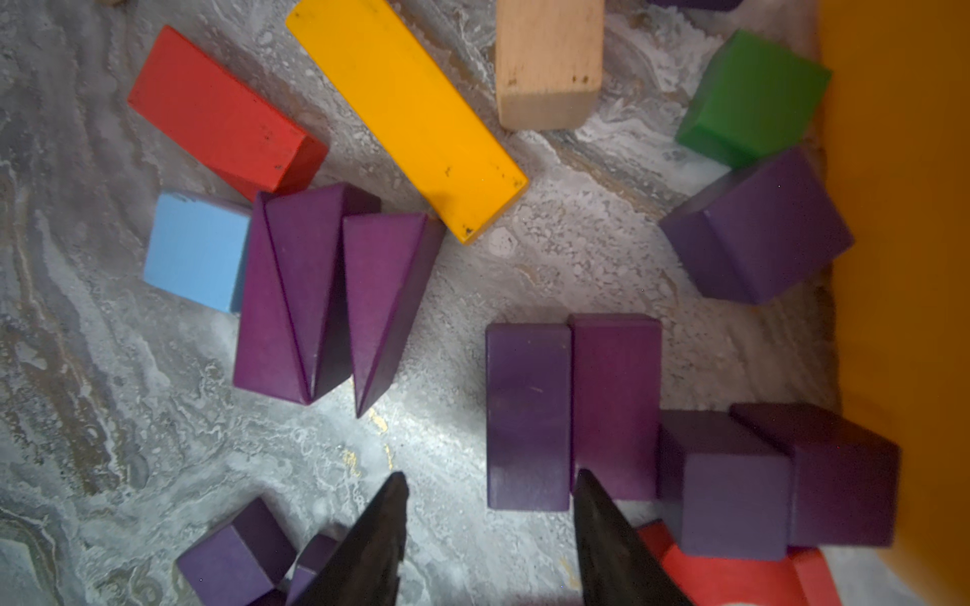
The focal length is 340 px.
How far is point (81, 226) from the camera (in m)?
0.140
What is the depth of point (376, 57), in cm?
11.0
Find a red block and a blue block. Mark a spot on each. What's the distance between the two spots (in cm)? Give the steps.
Red block: at (734, 577), depth ≈ 11.3 cm
Blue block: at (196, 252), depth ≈ 10.5 cm
Difference in the image plane ≈ 19.9 cm
Depth difference = 11.3 − 10.5 = 0.8 cm
Straight-line distance = √(difference in the image plane² + depth difference²) = √(19.9² + 0.8²) = 19.9 cm
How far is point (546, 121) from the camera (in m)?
0.114
